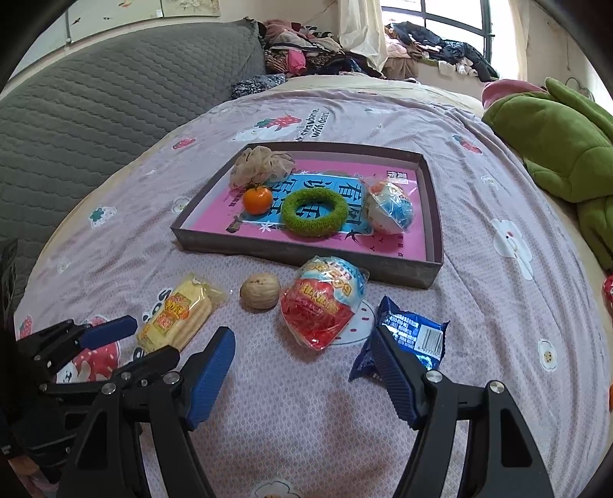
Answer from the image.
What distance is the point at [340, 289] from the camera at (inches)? about 6.1 in
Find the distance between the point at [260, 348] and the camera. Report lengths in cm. about 17.4 cm
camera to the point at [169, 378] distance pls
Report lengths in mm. about 71 mm
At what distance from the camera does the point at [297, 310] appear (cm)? about 15.5 cm
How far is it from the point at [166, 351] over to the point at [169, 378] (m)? about 0.076 m
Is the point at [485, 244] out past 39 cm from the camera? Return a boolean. false
